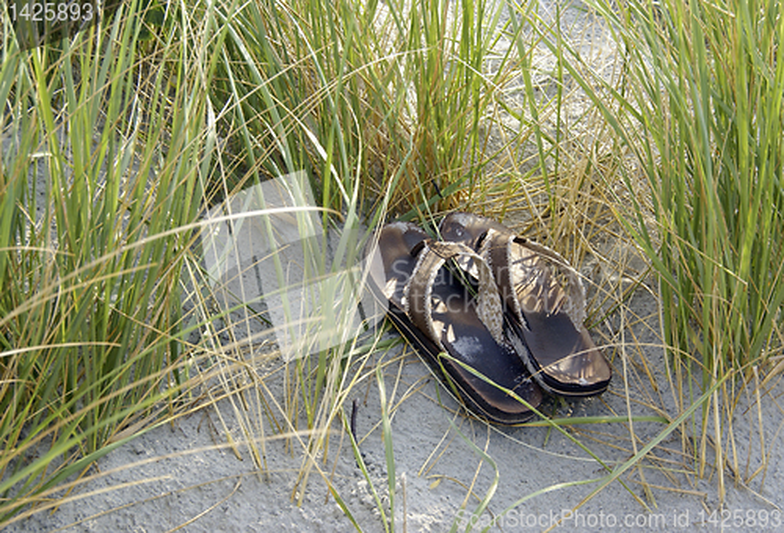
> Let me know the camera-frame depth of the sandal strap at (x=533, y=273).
Roughly 93.2cm
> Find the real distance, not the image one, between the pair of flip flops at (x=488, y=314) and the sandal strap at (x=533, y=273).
Roughly 8.2cm
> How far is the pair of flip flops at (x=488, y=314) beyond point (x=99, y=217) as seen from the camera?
Roughly 22.6cm
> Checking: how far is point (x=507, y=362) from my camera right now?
Roughly 86.0cm
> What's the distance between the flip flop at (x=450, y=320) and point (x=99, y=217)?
Roughly 37.8cm
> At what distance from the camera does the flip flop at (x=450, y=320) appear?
Roughly 89.2cm
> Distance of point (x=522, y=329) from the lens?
Roughly 87.1cm
